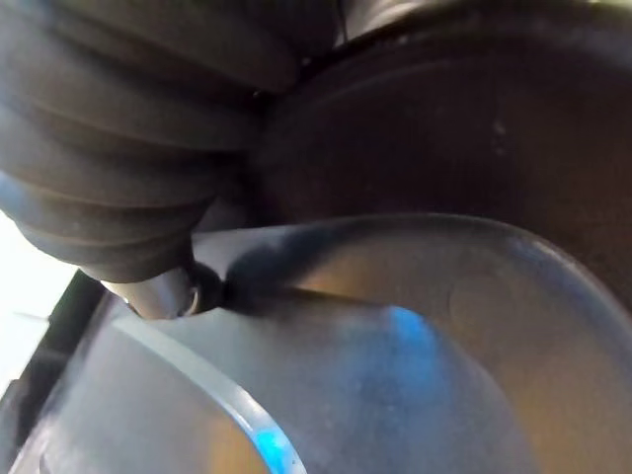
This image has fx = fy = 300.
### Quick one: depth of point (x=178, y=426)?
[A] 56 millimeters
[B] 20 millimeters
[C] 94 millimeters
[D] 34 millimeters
C

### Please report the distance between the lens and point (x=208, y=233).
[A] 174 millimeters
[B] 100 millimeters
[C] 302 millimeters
B

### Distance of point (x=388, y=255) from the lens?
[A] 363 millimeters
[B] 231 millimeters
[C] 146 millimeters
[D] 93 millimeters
D

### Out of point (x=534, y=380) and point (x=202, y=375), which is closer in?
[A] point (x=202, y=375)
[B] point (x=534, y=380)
B

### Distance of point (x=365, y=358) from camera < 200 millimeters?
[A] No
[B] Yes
B

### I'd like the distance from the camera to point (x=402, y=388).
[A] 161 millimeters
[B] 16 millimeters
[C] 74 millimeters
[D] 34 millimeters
C

